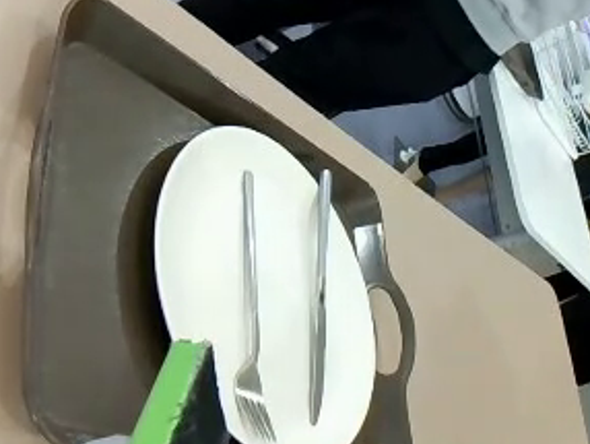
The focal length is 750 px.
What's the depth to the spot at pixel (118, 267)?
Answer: 17.8 inches
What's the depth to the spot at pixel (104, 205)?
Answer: 17.9 inches
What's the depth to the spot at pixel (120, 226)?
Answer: 18.2 inches
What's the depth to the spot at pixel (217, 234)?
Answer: 20.6 inches
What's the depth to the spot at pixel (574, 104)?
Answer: 77.6 inches
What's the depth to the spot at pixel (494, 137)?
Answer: 57.3 inches
